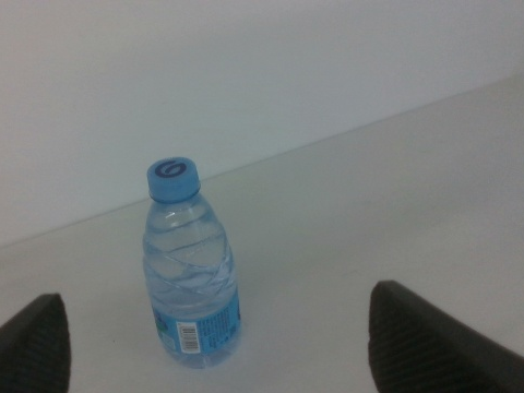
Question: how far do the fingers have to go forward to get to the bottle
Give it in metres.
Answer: Around 0.179 metres to go.

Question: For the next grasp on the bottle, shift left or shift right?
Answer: Left, I think.

